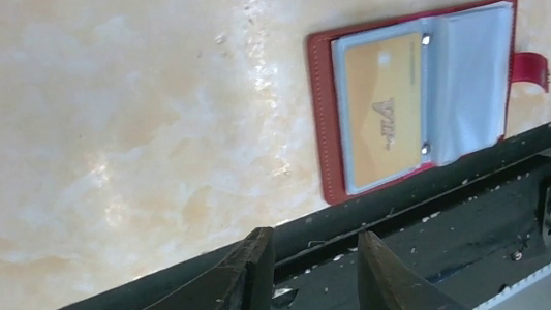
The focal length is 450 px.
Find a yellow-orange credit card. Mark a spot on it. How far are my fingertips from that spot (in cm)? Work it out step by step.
Where the fingertips would meet: pixel (312, 243), depth ≈ 14.9 cm
Yellow-orange credit card: pixel (383, 63), depth ≈ 25.6 cm
Forward = object depth - fingertip depth = 25.6 - 14.9 = 10.7 cm
Right of the fingertips ≈ 4.0 cm
Down from the fingertips ≈ -8.9 cm
Total distance = √(forward² + right² + down²) = √(10.7² + 4.0² + (-8.9)²) = 14.5 cm
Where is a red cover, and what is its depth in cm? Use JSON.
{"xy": [528, 65], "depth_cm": 30.9}
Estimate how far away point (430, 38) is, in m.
0.268
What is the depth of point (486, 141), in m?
0.318
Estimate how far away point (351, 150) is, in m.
0.266
